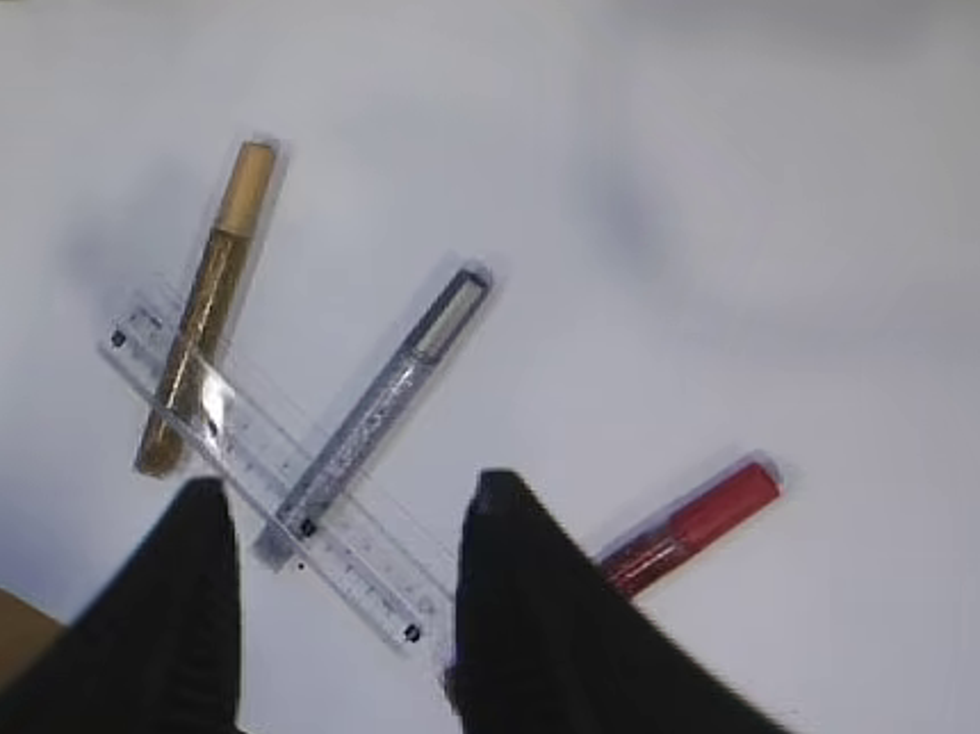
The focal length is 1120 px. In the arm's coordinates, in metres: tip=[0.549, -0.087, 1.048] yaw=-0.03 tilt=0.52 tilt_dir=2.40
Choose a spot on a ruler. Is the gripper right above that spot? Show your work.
Ruler: pixel (281, 454)
Spot straight below the gripper: (642, 279)
Gap right in the picture ≈ -0.126 m
Gap up in the picture ≈ -0.069 m
Picture right, in the arm's axes = (cos(yaw), sin(yaw)) = (cos(-0.03), sin(-0.03)) = (1.000, -0.030)
Picture up, in the arm's axes = (-sin(yaw), cos(yaw)) = (0.030, 1.000)
Move = gap right × picture right + gap up × picture up = -0.126 × (1.000, -0.030) + (-0.069) × (0.030, 1.000) = (-0.128, -0.065) m
Target = tip + move = (0.549, -0.087) + (-0.128, -0.065) = (0.421, -0.152) m
Length of the move = √((-0.128)² + (-0.065)²) = 0.144 m
Lined up (within 0.02 m)? 0.144 ≥ 0.02, so no
